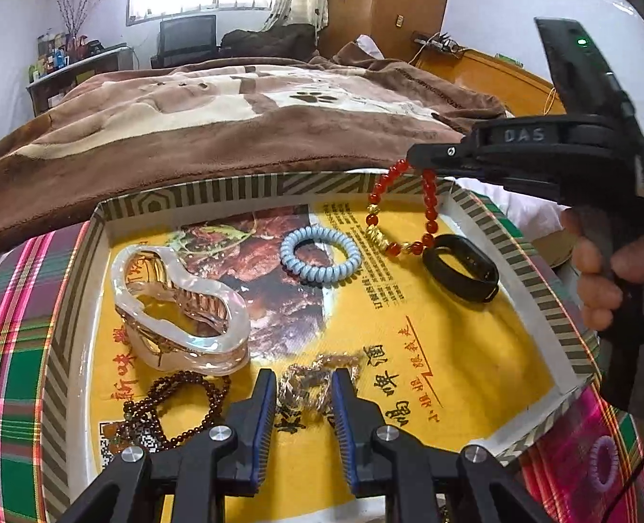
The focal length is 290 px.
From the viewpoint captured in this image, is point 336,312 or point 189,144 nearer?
point 336,312

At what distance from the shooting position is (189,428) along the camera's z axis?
11.2 cm

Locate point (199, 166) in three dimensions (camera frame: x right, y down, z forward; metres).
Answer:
(-0.164, -0.135, 0.364)

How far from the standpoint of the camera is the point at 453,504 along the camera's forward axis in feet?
0.175

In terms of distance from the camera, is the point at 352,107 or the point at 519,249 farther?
the point at 352,107

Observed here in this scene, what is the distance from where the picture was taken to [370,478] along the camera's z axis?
60mm

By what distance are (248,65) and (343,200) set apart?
144.3 centimetres

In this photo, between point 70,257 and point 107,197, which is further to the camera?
point 107,197

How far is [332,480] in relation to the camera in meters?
0.107

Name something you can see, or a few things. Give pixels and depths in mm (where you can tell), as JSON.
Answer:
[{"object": "crumpled gold chain", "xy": [309, 387]}, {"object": "black fitness band", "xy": [462, 268]}, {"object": "dark bead strand", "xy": [175, 411]}, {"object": "red bead bracelet", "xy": [424, 215]}, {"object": "brown paw-print blanket", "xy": [223, 106], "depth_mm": 586}, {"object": "purple hair tie", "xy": [603, 464]}]

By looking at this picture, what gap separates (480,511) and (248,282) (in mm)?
169

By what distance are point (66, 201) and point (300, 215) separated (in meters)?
0.316

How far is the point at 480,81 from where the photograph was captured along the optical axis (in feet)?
4.103

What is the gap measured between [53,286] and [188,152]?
306 mm

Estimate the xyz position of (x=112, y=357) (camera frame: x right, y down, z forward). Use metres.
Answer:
(-0.119, 0.051, 0.129)

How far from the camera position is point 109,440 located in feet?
0.314

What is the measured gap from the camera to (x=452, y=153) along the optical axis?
0.159 metres

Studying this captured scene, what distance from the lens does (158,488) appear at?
2.10 inches
